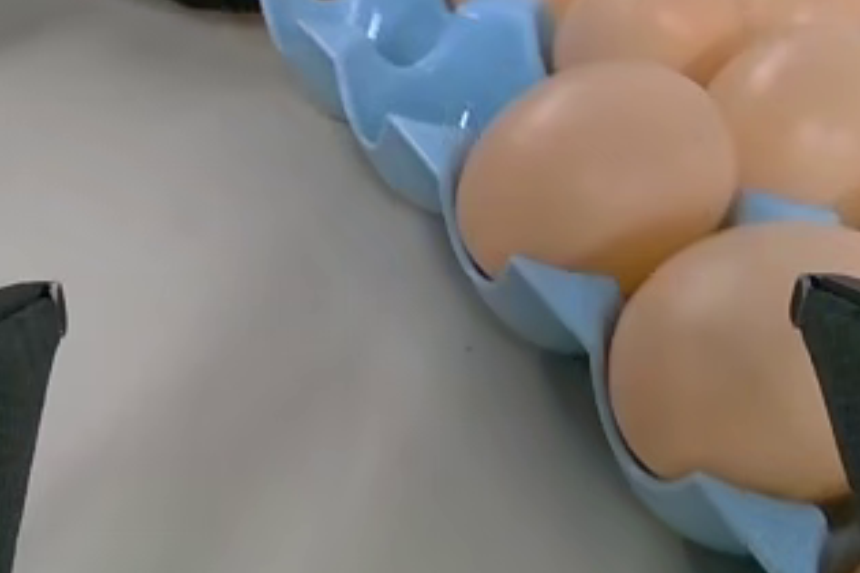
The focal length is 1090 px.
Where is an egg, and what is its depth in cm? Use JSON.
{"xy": [604, 170], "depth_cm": 18.2}
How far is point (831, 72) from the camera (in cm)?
20.6
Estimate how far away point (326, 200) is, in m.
0.242
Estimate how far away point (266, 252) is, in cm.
22.5
